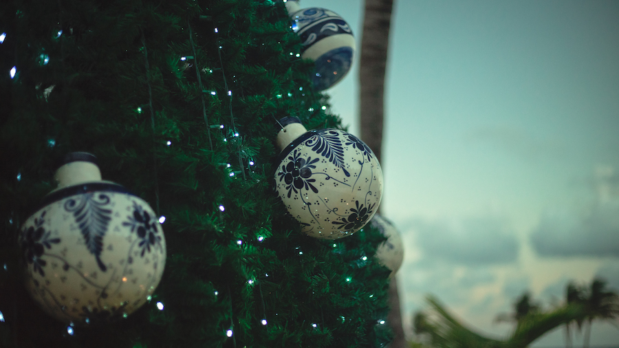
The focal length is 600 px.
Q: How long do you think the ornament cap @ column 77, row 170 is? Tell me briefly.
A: close to 2.7 inches
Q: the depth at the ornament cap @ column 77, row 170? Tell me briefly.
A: Looks like 35.4 inches.
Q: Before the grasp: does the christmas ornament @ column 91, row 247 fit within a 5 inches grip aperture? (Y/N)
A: N
